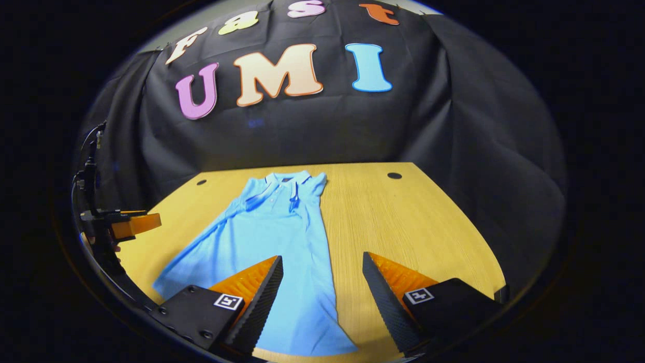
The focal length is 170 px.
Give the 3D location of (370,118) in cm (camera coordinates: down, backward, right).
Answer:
(-29.1, -61.5, 19.6)

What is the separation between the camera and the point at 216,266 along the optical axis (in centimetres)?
24.0

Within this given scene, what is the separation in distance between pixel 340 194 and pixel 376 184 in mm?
135

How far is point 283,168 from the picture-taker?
2.312 feet

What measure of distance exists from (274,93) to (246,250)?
2.012 feet

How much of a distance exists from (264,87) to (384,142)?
22.29 inches

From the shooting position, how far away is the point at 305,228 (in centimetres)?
35.0

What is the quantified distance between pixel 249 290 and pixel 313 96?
2.192 ft

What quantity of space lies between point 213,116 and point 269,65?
0.35 meters

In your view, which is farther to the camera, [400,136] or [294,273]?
[400,136]

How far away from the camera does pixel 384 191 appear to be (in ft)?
1.57

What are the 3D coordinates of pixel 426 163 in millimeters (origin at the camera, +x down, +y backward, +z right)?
(-106, -722, 532)

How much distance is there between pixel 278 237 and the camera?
0.33 metres

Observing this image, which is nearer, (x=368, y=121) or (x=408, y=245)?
(x=408, y=245)

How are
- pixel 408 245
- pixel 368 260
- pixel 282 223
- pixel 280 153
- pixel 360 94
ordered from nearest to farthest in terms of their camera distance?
pixel 368 260 < pixel 408 245 < pixel 282 223 < pixel 360 94 < pixel 280 153

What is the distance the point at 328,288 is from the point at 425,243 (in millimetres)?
224

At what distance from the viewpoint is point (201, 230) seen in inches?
13.21

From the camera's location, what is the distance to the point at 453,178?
28.12 inches

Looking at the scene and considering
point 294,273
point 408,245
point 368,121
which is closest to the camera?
point 294,273

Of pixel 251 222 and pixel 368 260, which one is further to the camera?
pixel 251 222

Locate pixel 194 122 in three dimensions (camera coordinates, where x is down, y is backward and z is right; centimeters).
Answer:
(-32.2, -55.3, -59.6)

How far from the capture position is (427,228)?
31.6cm

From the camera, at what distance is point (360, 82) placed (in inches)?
21.17
